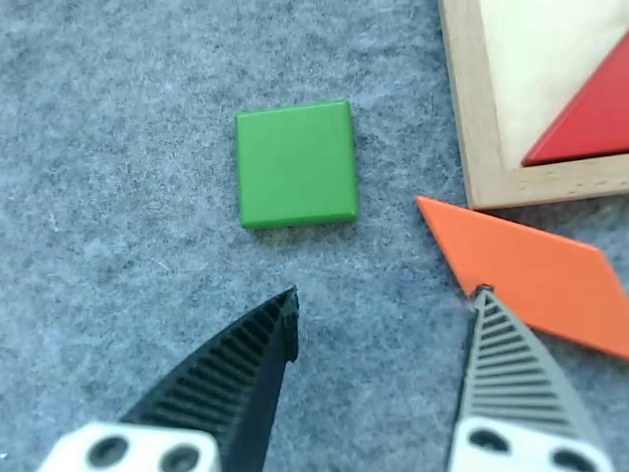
the depth at pixel (393, 299) in metres? 0.131
Where along the depth axis is the orange parallelogram seen at (538, 270), counting from the camera in metres? 0.117
Is the green square seen at (296, 164) nearer than 0.08 m to the camera or not? Return a boolean. False
What is the depth value of pixel (210, 234) in metres? 0.140
